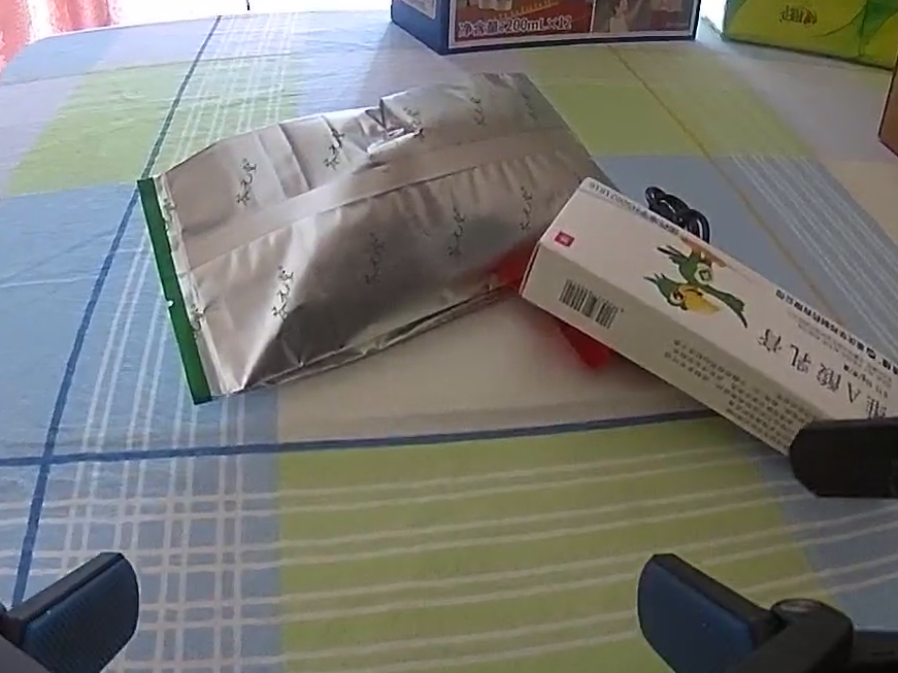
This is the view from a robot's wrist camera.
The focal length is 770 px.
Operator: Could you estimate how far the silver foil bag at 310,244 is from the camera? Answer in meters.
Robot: Around 0.238 meters.
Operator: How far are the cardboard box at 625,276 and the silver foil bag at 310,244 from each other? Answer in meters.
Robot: Around 0.097 meters.
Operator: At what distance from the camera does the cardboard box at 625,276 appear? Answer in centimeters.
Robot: Around 21.5 centimeters.
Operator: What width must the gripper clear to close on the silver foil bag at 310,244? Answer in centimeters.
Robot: Around 7.8 centimeters.
